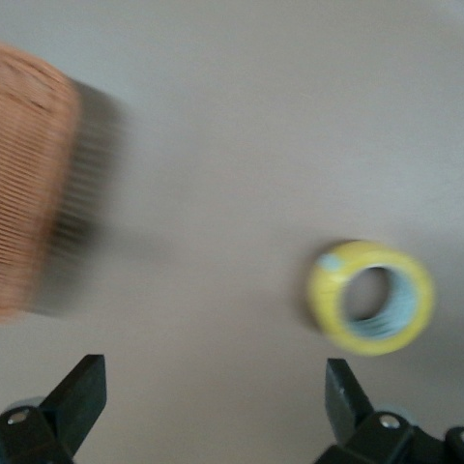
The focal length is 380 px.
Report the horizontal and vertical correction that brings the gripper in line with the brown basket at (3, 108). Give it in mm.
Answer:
Left: 226 millimeters and up: 170 millimeters
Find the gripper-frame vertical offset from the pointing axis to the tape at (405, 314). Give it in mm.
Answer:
Down: 40 millimeters
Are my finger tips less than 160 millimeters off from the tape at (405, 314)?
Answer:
No
